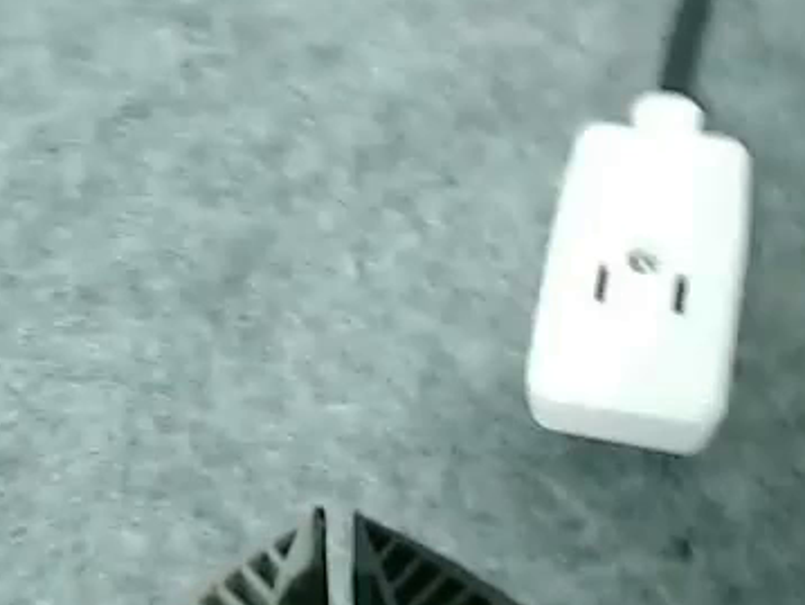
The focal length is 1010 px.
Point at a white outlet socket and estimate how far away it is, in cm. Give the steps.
Location: (639, 293)
Edge pixels: (617, 441), (676, 97)
Size in pixels = √((676 - 617)² + (441 - 97)²) = 349 px
Physical size ≈ 5.8 cm
Depth = focal length × physical size / size in pixels = 1010 × 5.8 / 349 = 16.8 cm
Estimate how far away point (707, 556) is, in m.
0.166
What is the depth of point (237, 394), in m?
0.184
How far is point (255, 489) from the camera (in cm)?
18.0
